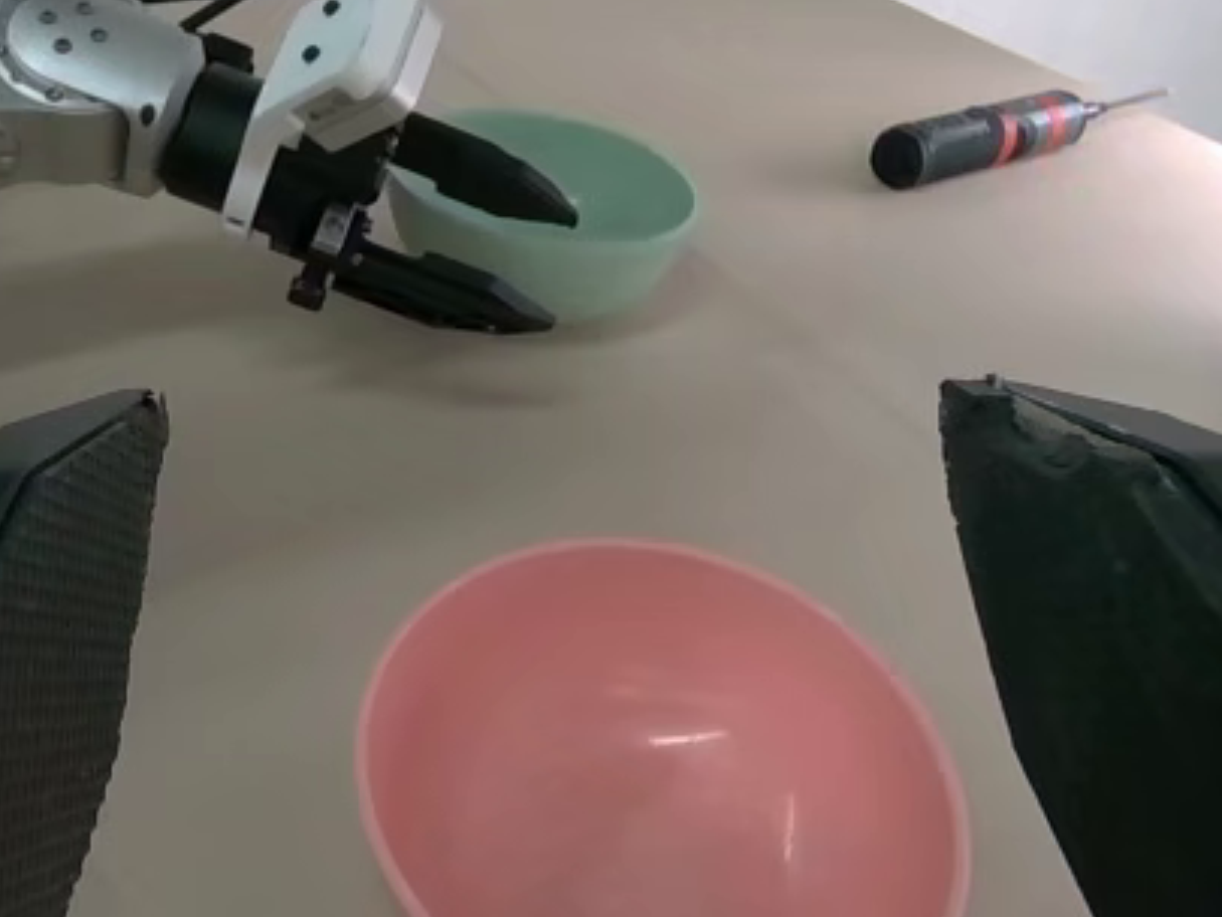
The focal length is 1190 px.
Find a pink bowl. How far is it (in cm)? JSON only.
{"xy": [659, 794], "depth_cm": 30.1}
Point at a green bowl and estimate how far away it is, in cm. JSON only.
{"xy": [586, 272], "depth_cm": 45.3}
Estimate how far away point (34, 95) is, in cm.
36.8
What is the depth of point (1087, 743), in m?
0.078
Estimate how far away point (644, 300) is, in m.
0.501
